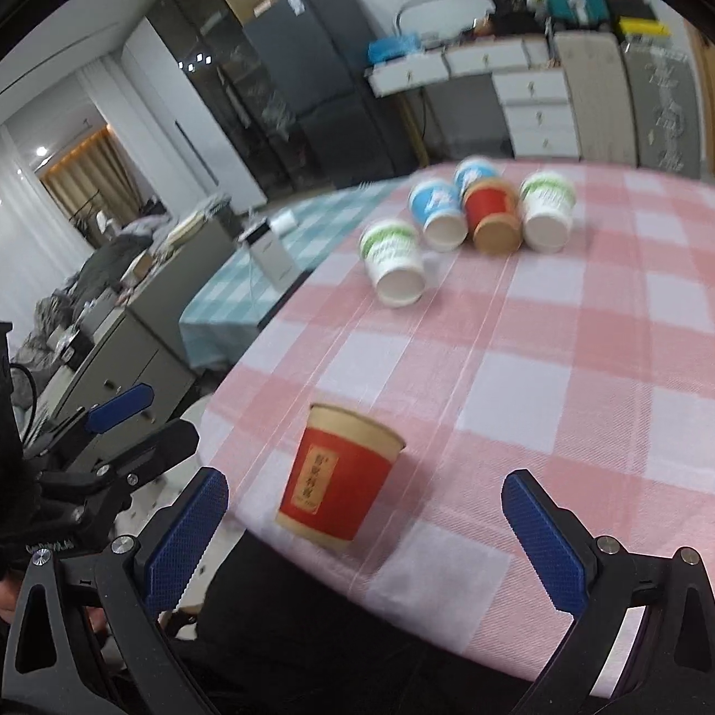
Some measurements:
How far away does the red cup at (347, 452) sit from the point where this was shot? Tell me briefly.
Around 0.199 m.

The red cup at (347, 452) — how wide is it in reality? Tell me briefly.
About 0.057 m.

